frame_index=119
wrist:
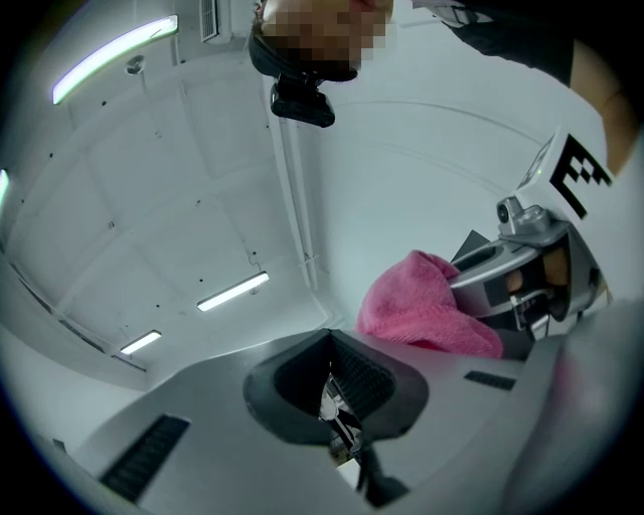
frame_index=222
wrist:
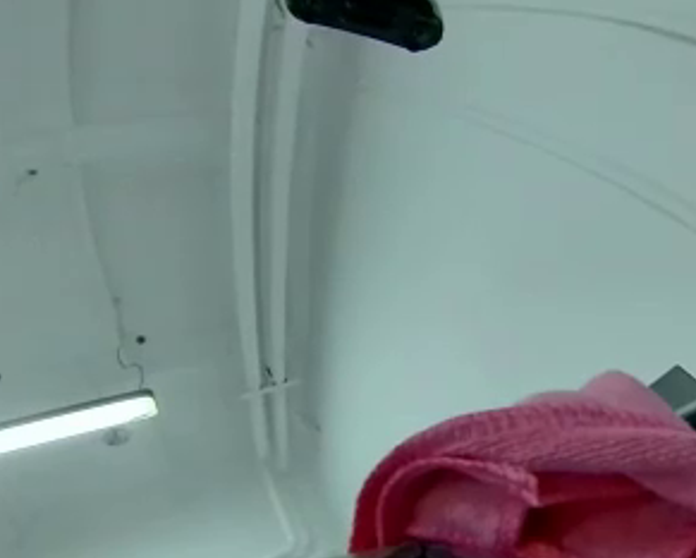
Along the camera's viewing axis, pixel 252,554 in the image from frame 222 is 2.07 meters out.
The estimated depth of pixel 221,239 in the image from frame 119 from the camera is 1.99 meters.
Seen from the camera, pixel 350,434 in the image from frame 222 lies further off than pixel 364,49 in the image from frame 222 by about 0.60 meters.
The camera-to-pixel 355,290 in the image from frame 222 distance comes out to 1.78 meters.
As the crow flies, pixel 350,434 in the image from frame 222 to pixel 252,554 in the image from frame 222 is 1.20 meters.
